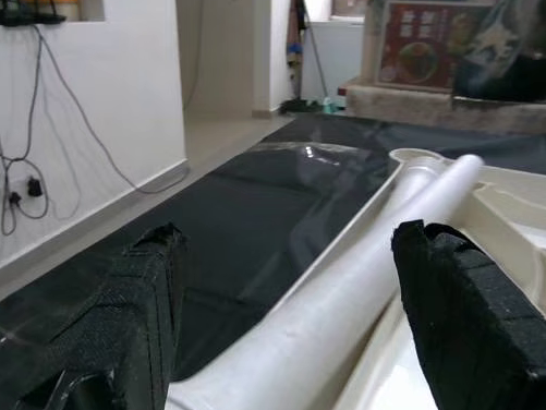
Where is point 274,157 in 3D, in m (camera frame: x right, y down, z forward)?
(0.002, -0.059, 0.553)

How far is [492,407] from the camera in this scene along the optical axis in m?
0.07

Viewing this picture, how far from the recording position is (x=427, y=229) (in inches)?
3.86

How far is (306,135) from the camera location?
648 millimetres

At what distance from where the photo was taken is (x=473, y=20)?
3.058ft

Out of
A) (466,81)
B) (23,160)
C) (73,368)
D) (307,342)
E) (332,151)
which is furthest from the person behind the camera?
(23,160)

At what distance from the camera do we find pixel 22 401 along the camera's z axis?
0.187ft

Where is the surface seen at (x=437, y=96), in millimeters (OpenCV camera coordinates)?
(362, -238, 984)

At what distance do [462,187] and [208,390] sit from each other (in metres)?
0.28

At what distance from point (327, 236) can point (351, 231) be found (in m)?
0.07

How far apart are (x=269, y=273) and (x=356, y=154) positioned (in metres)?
0.29

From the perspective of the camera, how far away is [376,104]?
40.53 inches

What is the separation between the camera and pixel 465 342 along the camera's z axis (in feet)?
0.24

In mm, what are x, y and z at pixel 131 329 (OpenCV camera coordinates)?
(-21, 19, 66)

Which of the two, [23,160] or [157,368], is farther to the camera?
[23,160]

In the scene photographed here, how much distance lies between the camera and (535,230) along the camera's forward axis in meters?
0.37

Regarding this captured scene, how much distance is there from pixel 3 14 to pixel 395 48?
41.56 inches

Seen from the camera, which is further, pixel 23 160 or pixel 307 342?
pixel 23 160

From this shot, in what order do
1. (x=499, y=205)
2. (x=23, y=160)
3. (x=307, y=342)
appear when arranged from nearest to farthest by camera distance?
1. (x=307, y=342)
2. (x=499, y=205)
3. (x=23, y=160)

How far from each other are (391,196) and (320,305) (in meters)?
0.21

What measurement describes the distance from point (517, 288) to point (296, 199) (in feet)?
1.22

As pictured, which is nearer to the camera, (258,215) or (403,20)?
(258,215)

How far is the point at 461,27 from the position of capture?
3.099 ft
